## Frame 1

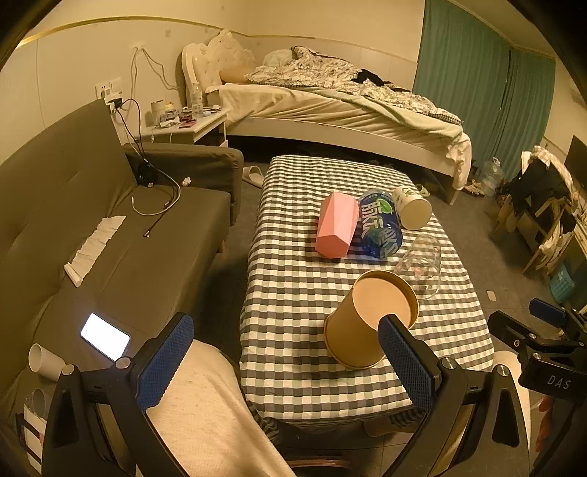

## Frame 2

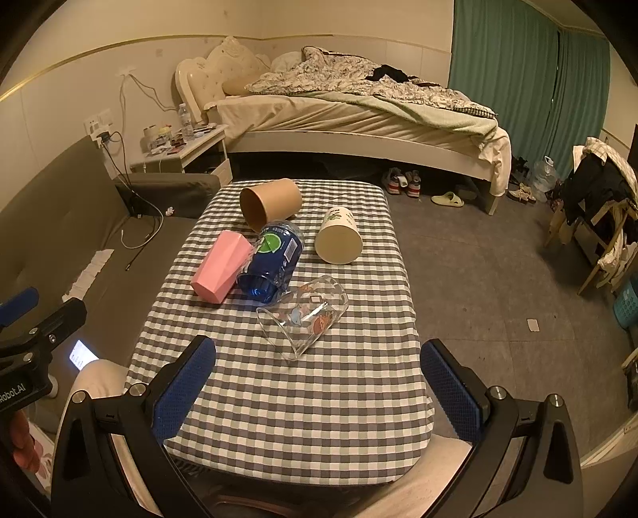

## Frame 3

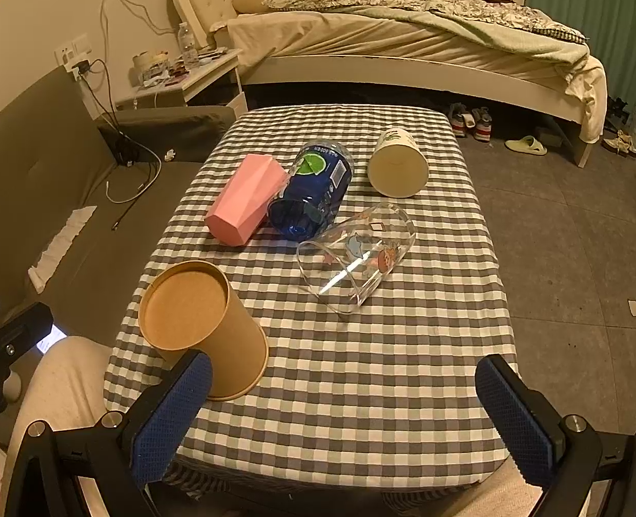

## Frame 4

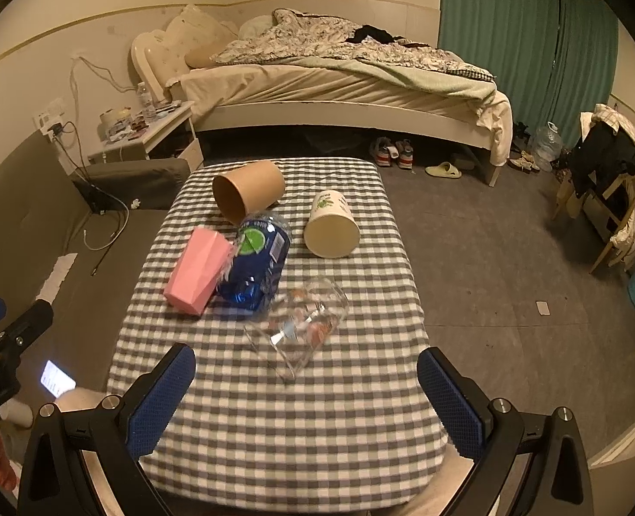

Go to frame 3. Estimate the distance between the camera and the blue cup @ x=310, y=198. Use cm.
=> Looks like 29.8 cm.
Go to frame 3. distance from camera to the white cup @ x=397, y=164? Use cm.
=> About 34.4 cm from the camera.
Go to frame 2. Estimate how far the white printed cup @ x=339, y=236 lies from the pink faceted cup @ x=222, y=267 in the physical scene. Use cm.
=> 17.4 cm
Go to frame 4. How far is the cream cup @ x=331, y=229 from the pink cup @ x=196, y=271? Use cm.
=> That's roughly 17.2 cm.
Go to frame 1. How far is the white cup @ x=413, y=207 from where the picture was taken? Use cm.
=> Somewhere near 37.3 cm.
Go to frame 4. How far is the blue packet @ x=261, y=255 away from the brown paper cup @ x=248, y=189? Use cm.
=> I get 12.3 cm.
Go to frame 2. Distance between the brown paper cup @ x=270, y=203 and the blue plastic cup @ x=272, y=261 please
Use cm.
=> Around 13.1 cm, point to point.
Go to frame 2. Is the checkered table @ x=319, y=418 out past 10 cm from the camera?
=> Yes.
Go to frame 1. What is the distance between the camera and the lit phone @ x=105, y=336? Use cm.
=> Around 38.4 cm.
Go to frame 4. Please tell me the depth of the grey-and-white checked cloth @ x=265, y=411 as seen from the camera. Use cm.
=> Roughly 23.7 cm.
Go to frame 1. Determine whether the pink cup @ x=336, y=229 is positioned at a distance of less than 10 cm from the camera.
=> No.
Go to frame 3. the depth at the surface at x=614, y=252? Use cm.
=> It's about 86.0 cm away.
